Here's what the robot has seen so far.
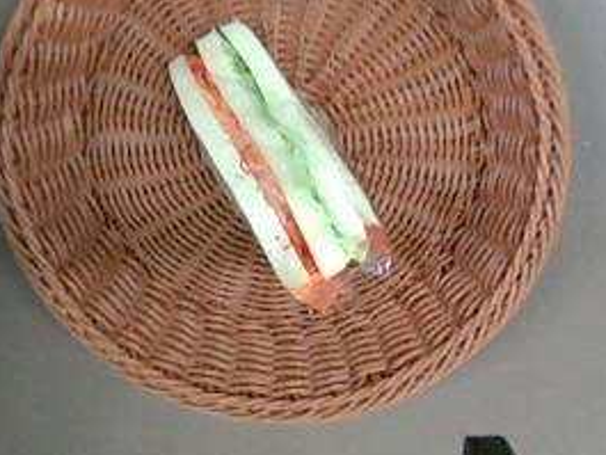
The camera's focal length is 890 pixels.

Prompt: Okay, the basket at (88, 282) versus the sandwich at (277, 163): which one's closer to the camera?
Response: the sandwich

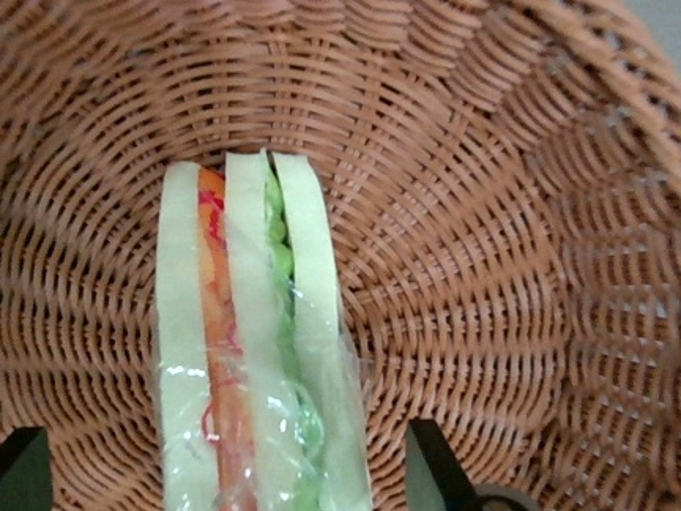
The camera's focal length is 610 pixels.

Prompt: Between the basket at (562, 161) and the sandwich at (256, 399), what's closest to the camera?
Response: the sandwich

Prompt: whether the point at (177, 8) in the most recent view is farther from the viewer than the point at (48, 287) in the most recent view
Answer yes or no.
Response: no

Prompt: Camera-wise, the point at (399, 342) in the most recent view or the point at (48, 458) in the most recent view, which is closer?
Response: the point at (48, 458) in the most recent view

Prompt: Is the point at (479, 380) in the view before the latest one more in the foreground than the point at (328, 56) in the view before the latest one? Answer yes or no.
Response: no

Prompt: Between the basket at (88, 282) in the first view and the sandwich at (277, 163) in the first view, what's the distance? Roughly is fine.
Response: 6 inches

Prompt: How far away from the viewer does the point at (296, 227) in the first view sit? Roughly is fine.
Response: 15 inches

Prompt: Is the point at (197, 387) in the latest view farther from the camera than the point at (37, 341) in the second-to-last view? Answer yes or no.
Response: no

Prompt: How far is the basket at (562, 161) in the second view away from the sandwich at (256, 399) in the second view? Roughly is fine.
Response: 5 inches

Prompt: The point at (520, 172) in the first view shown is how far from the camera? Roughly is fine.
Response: 18 inches

